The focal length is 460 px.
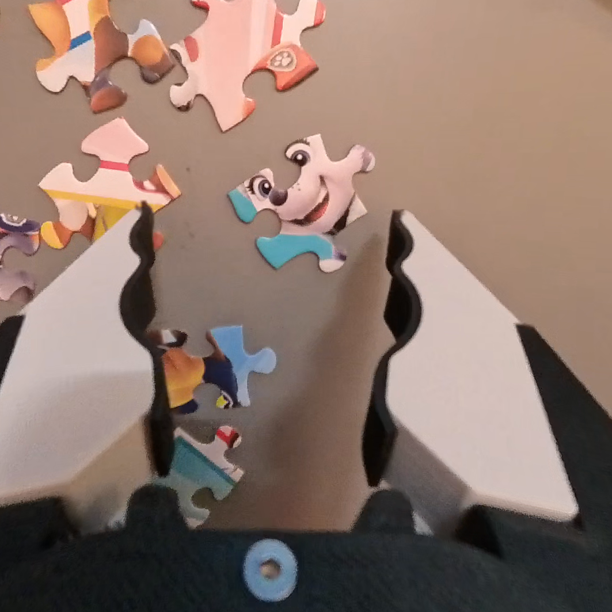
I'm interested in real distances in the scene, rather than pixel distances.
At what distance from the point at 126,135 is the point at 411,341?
0.121 m

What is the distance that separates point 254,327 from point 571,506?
12.5 centimetres

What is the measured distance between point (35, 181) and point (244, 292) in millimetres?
84

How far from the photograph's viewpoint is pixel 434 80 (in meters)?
0.152

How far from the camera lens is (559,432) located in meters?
0.074

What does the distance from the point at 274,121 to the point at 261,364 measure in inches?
3.57

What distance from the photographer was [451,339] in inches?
3.48

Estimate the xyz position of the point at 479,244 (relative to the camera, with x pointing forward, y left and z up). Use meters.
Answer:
(0.172, -0.062, 0.024)

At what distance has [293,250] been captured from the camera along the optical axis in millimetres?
168

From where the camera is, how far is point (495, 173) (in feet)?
0.538

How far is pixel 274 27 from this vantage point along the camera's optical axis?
0.142 meters

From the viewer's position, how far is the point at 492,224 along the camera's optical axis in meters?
0.170

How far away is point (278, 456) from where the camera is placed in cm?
19.6

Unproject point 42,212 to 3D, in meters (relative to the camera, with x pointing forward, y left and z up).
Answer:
(0.157, 0.095, 0.034)

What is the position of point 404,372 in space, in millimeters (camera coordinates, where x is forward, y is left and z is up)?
(82, -16, -10)

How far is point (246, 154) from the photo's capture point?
156 mm
